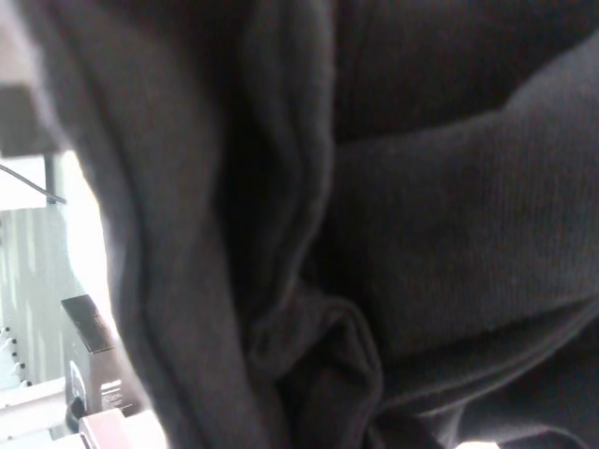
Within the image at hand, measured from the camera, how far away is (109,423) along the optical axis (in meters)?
0.41
